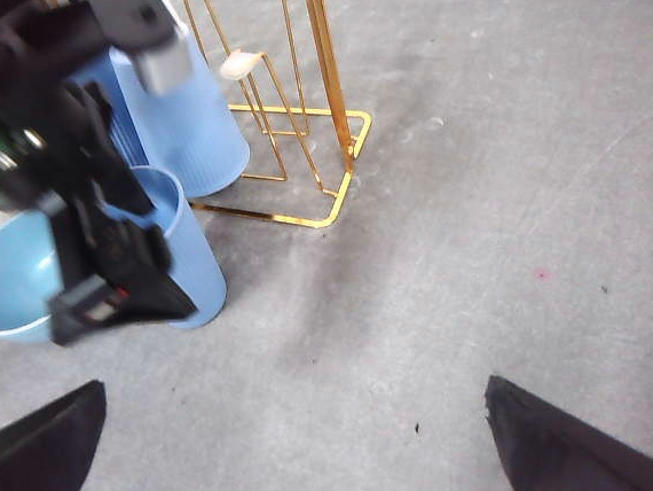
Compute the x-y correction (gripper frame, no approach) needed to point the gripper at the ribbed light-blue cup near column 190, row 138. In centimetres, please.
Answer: You'd move 7.6 centimetres left and 2.7 centimetres up.
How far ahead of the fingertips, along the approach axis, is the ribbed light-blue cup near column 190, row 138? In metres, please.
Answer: Approximately 0.279 metres.
